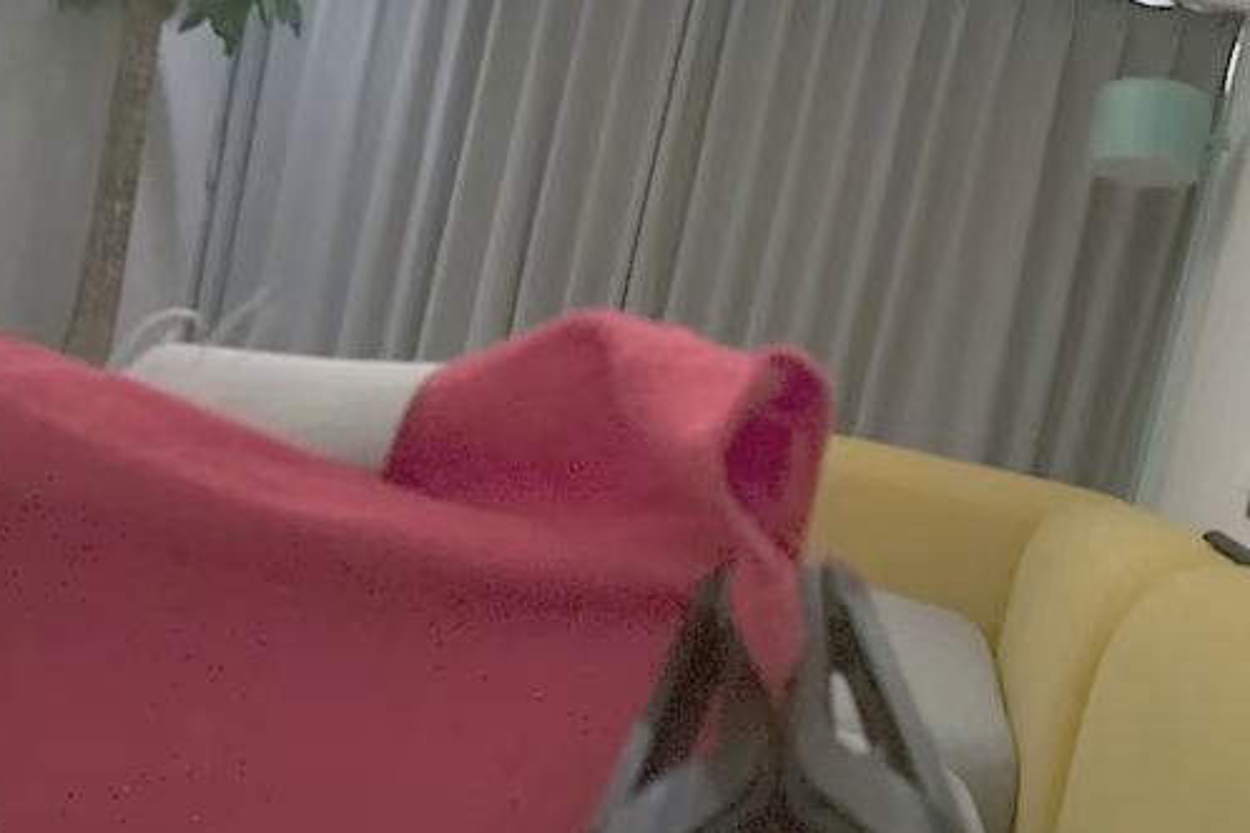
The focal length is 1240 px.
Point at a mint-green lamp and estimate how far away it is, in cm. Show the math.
Pixel: (1153, 116)
Edge pixels: (1093, 132), (1216, 132)
Size in pixels = 1216 - 1093 = 123 px
Actual size ≈ 28.9 cm
Depth = focal length · actual size / size in pixels = 1240 · 28.9 / 123 = 291.3 cm
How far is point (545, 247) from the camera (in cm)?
375.9
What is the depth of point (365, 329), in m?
3.765
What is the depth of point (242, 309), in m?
3.873
